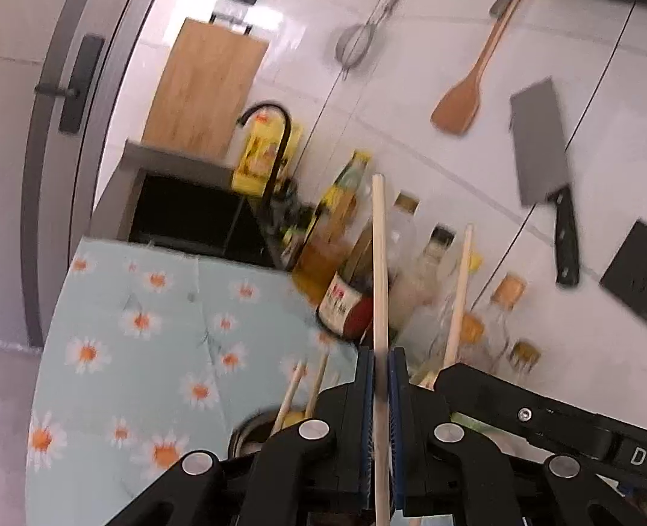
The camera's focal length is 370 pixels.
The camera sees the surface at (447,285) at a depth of 486 mm.
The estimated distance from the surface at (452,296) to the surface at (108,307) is 471 mm.
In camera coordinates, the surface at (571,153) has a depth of 382 mm.
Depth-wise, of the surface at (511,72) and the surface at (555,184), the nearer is the surface at (555,184).
